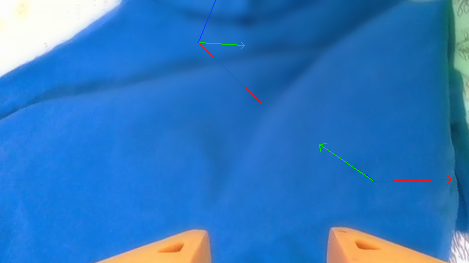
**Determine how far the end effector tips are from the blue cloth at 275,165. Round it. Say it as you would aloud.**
Four inches.

